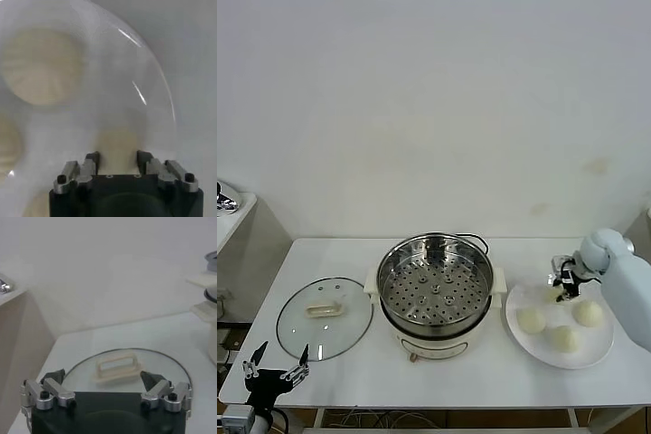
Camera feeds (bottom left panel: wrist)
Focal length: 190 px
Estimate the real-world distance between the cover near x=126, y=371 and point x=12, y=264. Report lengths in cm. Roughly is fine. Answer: 53 centimetres
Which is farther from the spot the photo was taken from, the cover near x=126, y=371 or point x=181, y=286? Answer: Point x=181, y=286
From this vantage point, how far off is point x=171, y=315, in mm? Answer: 713 millimetres
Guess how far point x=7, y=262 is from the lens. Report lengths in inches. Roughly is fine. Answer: 25 inches
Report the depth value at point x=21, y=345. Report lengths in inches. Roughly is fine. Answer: 30 inches
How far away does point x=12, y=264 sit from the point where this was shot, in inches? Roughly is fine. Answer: 25 inches
